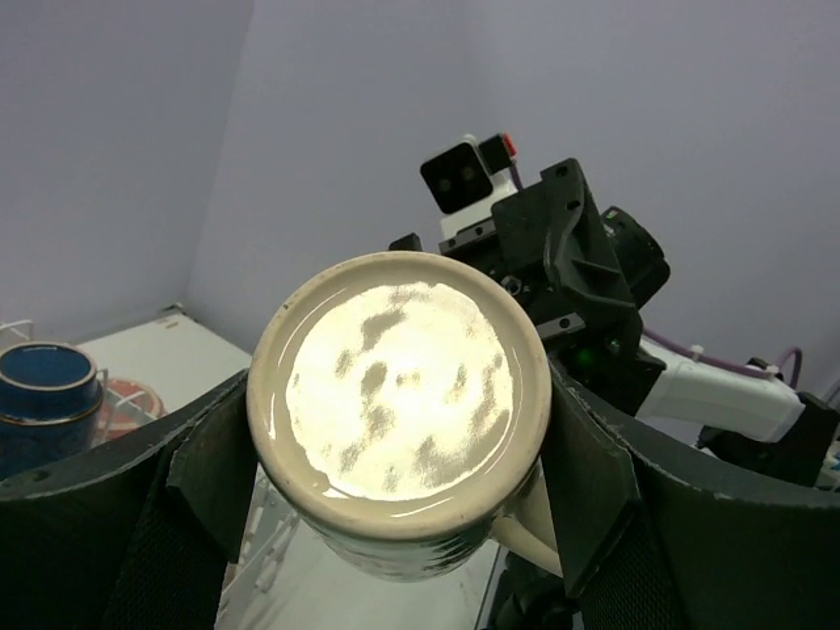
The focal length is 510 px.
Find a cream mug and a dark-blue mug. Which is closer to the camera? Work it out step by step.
Cream mug: pixel (400, 381), depth ≈ 12.6 cm
Dark-blue mug: pixel (50, 387), depth ≈ 28.6 cm
Compare the depths: 12.6 < 28.6
Closer to the camera: cream mug
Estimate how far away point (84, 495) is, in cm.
6.8
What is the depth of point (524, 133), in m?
0.762
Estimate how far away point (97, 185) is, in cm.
72.7
